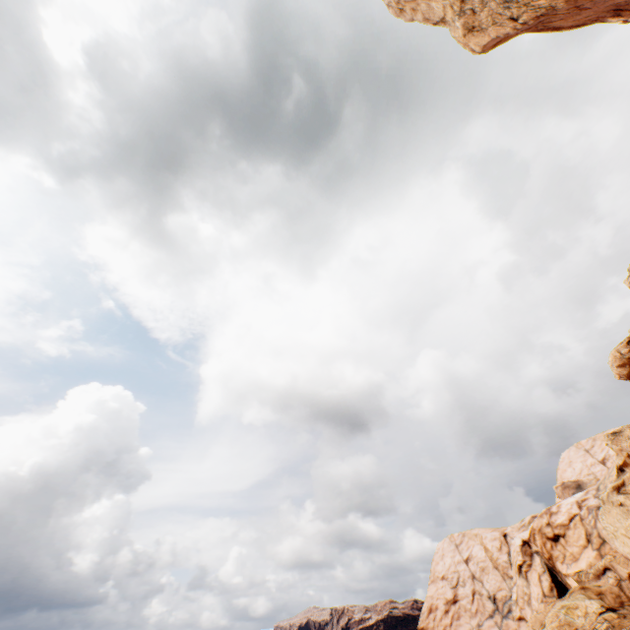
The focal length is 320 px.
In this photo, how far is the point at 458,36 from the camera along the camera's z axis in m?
17.2

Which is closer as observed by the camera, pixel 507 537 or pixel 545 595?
pixel 545 595

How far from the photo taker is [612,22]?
1439cm

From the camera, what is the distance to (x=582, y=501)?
163ft

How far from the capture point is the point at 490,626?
63.6m

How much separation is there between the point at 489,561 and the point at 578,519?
32.8 meters

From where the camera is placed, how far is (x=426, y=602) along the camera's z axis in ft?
246

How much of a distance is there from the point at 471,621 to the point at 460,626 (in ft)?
9.03

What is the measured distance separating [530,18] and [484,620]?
95.4m

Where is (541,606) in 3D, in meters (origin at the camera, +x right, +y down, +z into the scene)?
(29.56, 38.02, 41.03)

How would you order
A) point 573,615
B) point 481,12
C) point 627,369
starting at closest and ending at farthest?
point 481,12
point 627,369
point 573,615

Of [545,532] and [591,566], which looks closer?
[591,566]

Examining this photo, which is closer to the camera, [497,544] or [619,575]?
[619,575]

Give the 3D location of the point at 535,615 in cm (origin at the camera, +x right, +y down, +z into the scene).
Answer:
(2824, 3861, 4044)

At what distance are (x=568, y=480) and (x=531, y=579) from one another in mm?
26109

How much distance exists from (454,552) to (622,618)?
55.6 meters

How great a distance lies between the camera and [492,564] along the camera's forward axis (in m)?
69.4

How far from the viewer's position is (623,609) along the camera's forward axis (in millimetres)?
33625

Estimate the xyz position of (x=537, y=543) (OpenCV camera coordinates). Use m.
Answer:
(36.67, 37.65, 51.81)

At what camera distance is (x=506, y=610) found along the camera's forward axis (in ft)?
208

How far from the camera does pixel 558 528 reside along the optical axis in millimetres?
49656

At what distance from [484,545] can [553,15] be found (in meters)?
93.6

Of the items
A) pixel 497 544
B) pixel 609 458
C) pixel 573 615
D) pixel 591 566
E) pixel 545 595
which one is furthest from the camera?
pixel 497 544
